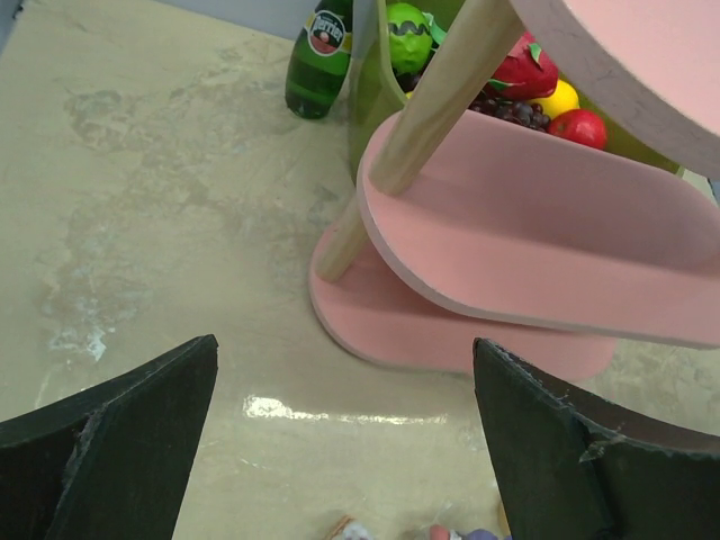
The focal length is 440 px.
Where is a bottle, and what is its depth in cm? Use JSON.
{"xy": [318, 66], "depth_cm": 48.8}
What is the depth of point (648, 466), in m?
0.06
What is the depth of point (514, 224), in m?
0.33
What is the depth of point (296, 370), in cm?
42.5
